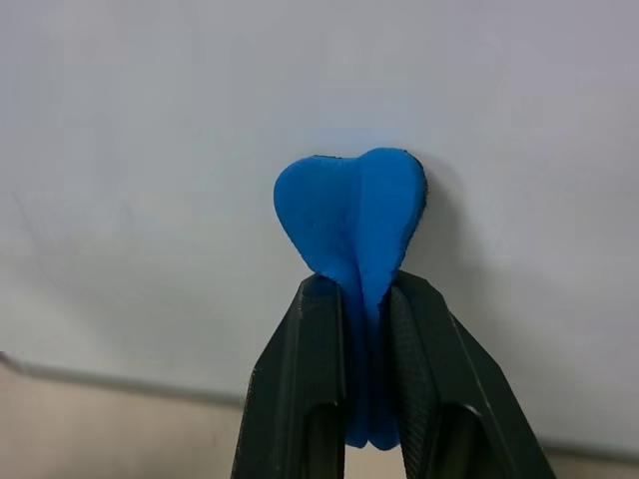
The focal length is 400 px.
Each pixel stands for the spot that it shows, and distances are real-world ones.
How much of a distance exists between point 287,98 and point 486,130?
0.044 meters

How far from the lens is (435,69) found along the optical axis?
79 millimetres

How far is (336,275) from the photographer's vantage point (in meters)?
0.086

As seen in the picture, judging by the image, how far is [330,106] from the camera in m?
0.089

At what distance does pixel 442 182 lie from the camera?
93 mm

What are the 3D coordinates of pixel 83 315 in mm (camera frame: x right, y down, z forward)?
(-88, 29, 150)

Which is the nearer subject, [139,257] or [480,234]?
[480,234]

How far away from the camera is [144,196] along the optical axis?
0.112m

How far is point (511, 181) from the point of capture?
88 millimetres

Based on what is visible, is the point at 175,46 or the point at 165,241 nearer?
the point at 175,46

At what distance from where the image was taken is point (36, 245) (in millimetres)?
132

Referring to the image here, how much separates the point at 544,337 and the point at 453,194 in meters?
0.052

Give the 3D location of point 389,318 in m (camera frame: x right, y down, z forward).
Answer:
(0.016, 0.017, 0.084)

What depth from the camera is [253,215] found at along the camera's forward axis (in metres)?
0.109

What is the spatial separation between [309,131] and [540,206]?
0.185ft

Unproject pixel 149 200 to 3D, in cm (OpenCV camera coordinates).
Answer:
(-4.7, -1.1, 11.3)

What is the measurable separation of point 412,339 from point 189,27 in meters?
0.079

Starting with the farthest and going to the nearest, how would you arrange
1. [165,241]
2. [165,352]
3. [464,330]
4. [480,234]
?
[165,352], [165,241], [480,234], [464,330]

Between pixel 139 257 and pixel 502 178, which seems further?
pixel 139 257

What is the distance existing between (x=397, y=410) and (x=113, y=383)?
0.146 m

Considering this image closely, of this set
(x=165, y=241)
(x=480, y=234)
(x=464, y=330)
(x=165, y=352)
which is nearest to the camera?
(x=464, y=330)

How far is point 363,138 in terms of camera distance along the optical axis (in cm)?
9.1
